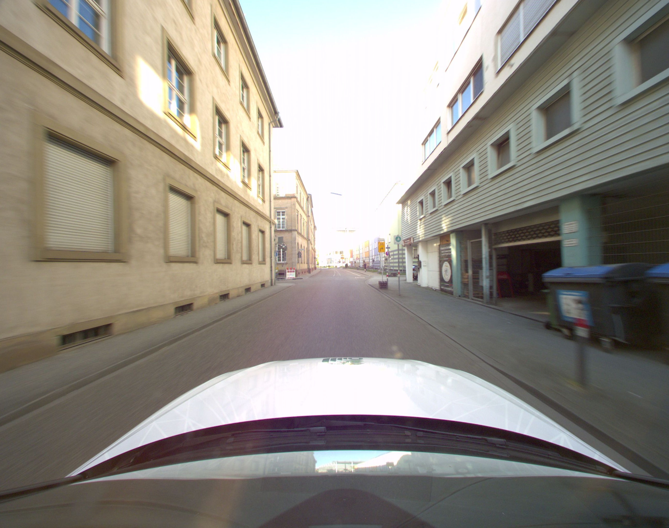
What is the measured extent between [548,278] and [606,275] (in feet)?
3.54

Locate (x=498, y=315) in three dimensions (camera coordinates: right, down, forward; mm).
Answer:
(4923, 1620, 7722)

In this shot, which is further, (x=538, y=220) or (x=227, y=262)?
(x=227, y=262)

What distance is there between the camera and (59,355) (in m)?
4.33

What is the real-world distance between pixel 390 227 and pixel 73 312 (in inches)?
1450

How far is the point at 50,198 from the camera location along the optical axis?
4.26 m

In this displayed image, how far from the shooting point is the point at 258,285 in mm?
15374

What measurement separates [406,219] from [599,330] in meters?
15.1

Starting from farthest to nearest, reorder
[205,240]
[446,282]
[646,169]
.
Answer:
[446,282] → [205,240] → [646,169]

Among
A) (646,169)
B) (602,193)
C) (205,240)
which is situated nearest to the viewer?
(646,169)

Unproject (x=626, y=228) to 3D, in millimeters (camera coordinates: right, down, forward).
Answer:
(13769, -1628, 11998)

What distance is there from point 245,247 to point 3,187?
396 inches

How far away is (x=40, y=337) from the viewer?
4069mm

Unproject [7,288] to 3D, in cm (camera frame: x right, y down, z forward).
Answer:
(-491, 37, 371)

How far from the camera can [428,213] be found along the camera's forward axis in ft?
45.7

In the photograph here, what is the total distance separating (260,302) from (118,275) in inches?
241

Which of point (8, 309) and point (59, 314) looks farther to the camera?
point (59, 314)

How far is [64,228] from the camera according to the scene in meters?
4.61

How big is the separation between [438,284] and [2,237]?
15.3 meters

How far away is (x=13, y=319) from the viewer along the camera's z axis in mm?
3758

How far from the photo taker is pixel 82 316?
15.5 ft

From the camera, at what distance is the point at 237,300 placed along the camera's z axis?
1185cm

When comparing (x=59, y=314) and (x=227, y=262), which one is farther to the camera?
(x=227, y=262)
